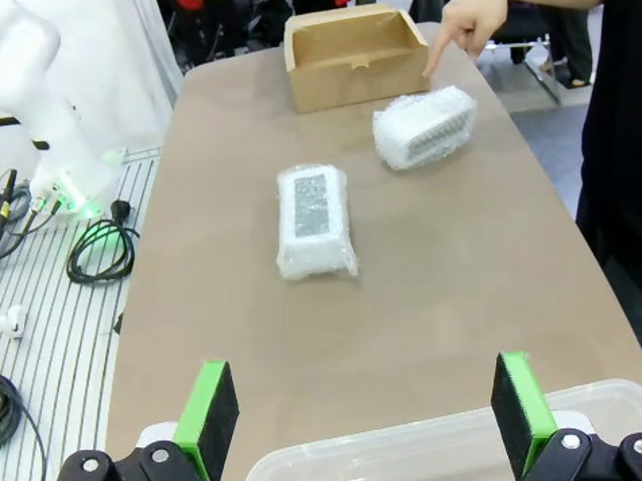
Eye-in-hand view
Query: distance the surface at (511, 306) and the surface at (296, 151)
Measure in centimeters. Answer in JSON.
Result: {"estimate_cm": 41.8}
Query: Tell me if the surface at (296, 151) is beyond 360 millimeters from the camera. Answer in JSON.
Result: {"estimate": true}
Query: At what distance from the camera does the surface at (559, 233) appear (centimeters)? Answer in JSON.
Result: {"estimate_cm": 56.8}
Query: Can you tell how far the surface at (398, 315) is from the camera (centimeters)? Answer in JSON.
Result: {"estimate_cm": 53.6}
